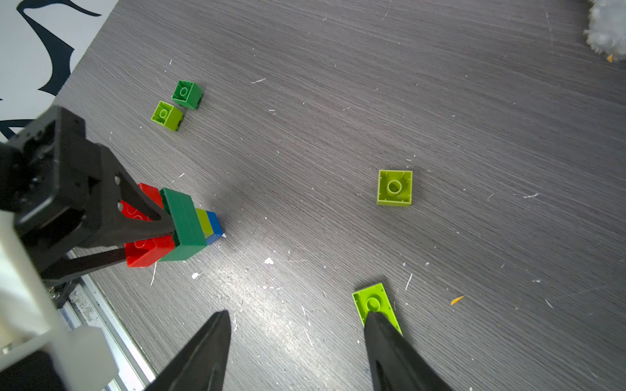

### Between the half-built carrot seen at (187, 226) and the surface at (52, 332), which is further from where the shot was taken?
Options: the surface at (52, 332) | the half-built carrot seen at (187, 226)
the half-built carrot seen at (187, 226)

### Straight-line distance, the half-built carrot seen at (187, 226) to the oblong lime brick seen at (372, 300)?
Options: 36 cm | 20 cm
20 cm

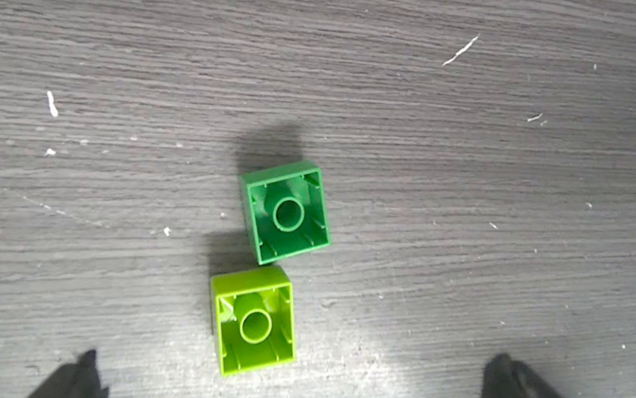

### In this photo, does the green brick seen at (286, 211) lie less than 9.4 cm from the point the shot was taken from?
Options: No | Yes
No

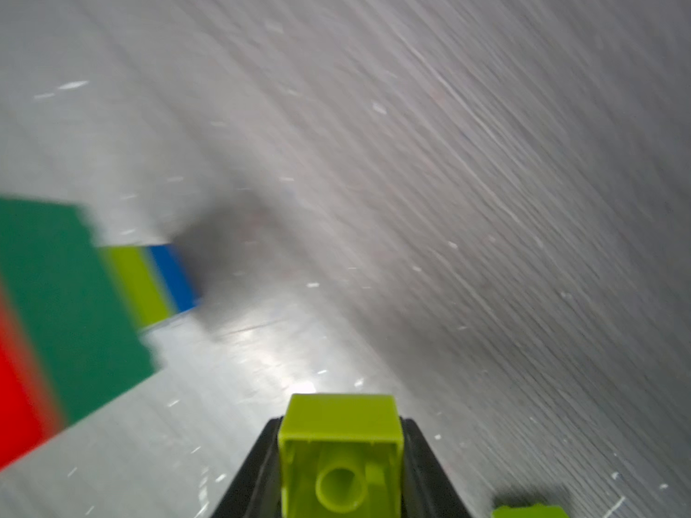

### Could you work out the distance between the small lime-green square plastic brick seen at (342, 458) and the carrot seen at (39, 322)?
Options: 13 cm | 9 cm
9 cm

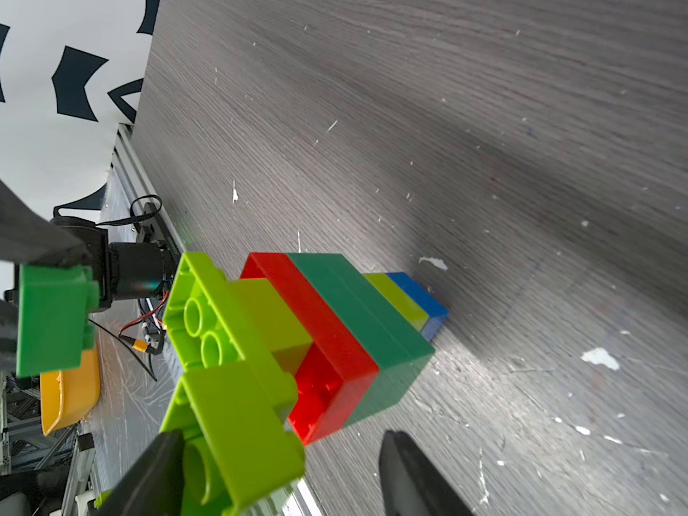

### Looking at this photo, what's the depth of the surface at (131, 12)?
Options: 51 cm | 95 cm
51 cm

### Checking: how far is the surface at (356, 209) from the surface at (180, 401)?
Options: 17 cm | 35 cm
17 cm

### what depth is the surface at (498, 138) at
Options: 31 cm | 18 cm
18 cm

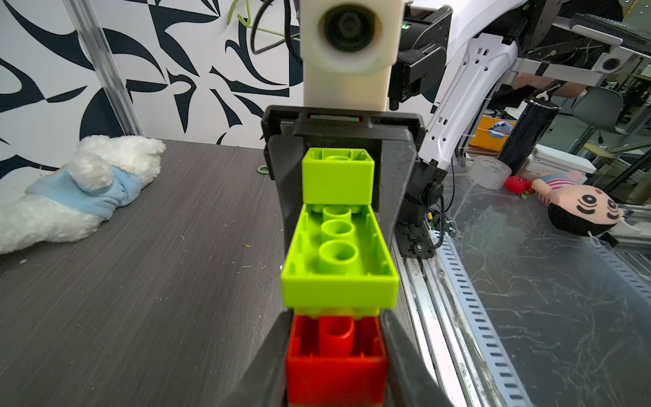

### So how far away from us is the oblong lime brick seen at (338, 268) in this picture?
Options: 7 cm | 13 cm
7 cm

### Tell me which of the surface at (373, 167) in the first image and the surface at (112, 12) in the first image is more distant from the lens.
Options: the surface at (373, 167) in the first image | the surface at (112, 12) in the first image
the surface at (112, 12) in the first image

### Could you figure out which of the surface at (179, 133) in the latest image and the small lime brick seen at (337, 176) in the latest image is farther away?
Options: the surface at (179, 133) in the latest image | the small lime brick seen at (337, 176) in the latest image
the surface at (179, 133) in the latest image

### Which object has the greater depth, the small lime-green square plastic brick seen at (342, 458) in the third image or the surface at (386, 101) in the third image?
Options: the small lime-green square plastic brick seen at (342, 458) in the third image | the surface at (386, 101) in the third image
the surface at (386, 101) in the third image

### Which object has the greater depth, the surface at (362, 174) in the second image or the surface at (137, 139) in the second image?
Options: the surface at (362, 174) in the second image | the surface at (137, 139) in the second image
the surface at (362, 174) in the second image

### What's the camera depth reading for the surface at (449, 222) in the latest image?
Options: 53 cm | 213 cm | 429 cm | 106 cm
53 cm

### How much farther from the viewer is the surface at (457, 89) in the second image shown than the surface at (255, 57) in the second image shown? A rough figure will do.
4 cm.

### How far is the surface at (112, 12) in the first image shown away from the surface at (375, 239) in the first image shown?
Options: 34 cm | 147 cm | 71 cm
71 cm

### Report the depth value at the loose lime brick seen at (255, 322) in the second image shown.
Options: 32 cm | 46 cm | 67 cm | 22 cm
22 cm

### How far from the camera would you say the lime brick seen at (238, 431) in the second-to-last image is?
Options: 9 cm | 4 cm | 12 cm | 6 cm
9 cm

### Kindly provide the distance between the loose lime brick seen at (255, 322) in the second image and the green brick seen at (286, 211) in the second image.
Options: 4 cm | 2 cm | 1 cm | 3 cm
4 cm

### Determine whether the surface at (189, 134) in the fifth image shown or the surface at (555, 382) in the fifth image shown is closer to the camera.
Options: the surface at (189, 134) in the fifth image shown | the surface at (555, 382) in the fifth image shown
the surface at (555, 382) in the fifth image shown

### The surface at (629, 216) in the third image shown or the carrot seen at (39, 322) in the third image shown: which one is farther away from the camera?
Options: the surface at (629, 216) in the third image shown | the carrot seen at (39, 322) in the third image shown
the surface at (629, 216) in the third image shown

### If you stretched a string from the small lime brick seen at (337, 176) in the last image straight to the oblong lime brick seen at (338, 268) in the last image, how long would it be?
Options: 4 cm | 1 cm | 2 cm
4 cm

